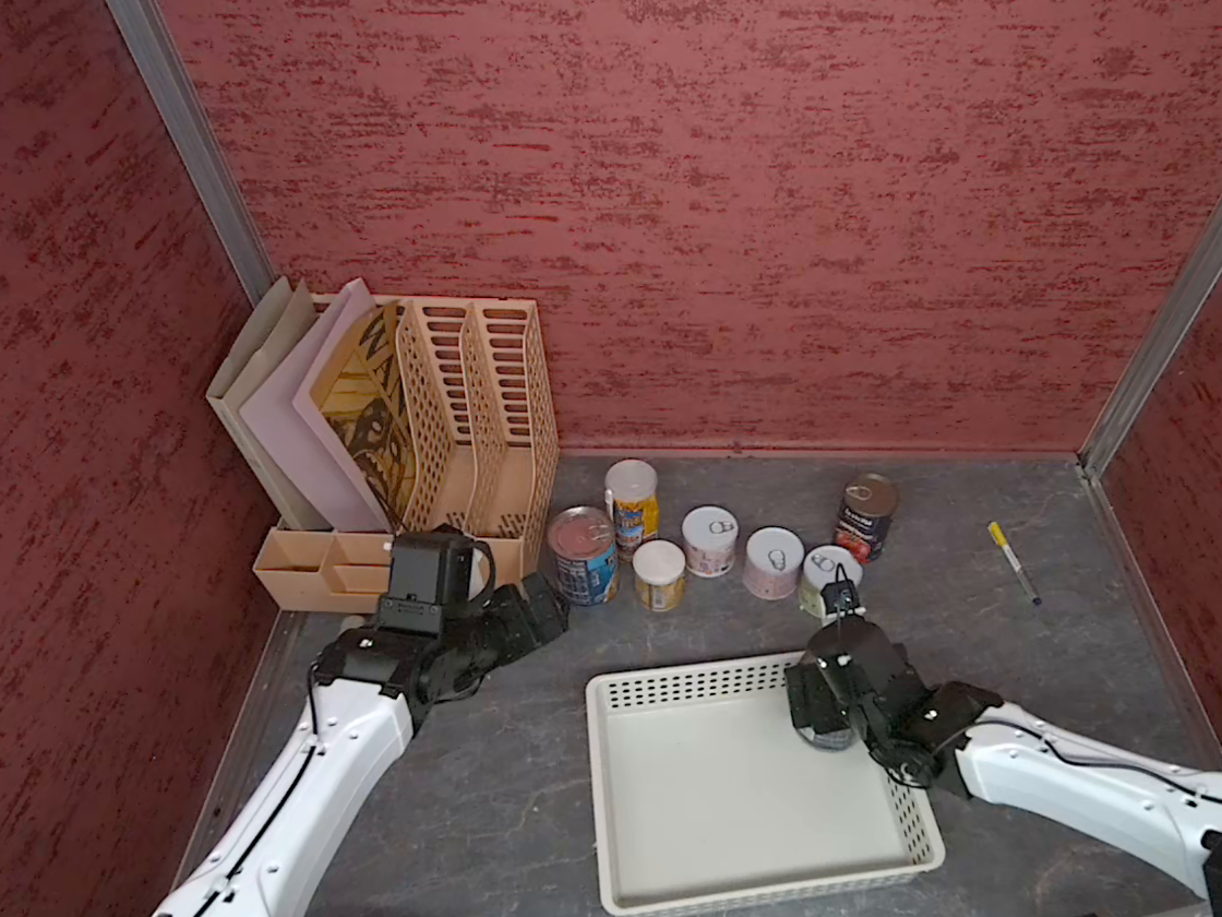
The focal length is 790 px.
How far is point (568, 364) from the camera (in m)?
1.131
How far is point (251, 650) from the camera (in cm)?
103.9
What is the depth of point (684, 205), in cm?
94.2
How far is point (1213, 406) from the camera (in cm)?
100.9
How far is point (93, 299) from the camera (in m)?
0.749
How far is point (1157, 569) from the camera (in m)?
1.120
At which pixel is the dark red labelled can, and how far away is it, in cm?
(871, 498), 103.9 cm
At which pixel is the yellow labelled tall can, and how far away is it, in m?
(631, 485), 1.008 m
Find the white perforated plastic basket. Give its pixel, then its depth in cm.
(709, 794), 90.1 cm
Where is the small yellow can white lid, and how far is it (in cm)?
(659, 566), 101.1 cm
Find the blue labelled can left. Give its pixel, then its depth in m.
(582, 537), 0.988 m
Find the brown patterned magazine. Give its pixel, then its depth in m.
(360, 393), 0.984 m
